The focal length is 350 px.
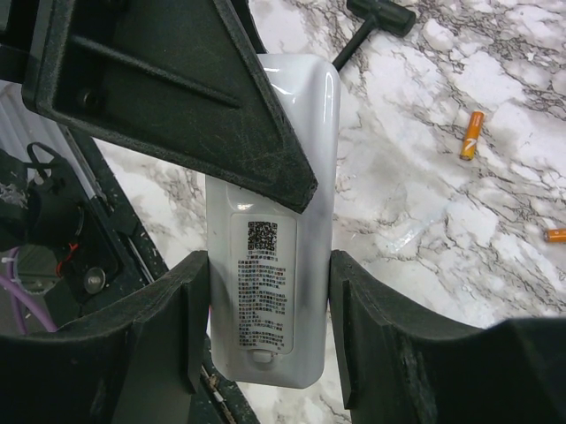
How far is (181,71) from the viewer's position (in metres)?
0.103

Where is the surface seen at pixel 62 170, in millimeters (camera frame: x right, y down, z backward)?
(-292, -56, -450)

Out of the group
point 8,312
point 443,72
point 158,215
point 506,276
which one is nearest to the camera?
point 506,276

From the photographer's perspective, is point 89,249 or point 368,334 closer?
point 368,334

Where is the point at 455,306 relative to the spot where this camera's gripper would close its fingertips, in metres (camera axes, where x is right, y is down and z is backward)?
(0.145, 0.057, -0.133)

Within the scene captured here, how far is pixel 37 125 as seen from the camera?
0.500 meters

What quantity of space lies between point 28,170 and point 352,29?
0.452 m

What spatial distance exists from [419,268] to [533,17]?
0.253 m

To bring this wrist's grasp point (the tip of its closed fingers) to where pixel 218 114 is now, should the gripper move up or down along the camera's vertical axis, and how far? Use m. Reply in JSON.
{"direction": "up", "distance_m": 0.050}

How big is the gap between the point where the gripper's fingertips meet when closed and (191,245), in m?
0.244

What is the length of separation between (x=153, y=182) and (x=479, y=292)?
1.159ft

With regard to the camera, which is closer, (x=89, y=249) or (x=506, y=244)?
(x=506, y=244)

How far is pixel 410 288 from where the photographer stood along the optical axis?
0.970 ft

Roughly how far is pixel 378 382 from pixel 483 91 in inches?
12.66

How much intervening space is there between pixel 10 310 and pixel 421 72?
1.800ft

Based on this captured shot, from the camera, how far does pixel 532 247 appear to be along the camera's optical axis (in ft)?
0.899

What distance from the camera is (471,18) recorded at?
33.1 centimetres

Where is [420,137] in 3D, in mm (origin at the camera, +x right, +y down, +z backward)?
(126, -71, -321)

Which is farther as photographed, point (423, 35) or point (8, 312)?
point (8, 312)

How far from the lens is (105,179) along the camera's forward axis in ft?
1.440

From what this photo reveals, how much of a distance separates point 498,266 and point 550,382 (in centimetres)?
28.9

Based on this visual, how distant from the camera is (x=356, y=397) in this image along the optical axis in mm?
99

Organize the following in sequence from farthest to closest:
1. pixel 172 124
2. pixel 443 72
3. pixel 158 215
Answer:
pixel 158 215 > pixel 443 72 > pixel 172 124

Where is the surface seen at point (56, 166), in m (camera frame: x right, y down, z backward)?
(-0.303, -0.063, -0.455)

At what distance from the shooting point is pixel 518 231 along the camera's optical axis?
28.0cm

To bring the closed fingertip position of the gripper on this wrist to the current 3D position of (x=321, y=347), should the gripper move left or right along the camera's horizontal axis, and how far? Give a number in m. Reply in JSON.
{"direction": "right", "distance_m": 0.021}

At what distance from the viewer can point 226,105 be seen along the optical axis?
0.104 meters
